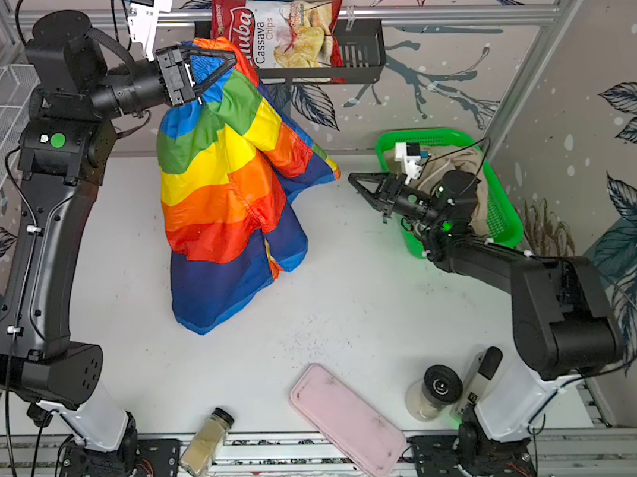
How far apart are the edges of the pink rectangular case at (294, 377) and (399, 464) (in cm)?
21.6
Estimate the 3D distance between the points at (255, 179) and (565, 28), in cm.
83.9
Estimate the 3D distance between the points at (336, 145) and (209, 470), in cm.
87.1
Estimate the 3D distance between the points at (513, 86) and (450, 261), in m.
0.650
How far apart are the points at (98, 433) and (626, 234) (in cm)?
95.2
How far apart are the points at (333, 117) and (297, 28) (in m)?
0.382
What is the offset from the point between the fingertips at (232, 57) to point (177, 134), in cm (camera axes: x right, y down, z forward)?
-8.5, 8.9, 7.8
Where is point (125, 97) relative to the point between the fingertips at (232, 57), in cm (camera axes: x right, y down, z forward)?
-12.0, 6.4, -5.6
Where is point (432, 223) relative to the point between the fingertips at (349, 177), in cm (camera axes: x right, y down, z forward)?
12.4, 8.4, -10.3
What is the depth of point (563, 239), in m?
0.967
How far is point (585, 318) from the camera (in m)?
0.502
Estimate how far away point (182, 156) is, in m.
0.657
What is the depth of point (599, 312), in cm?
49.9
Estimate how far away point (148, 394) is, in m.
0.830
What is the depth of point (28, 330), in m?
0.415
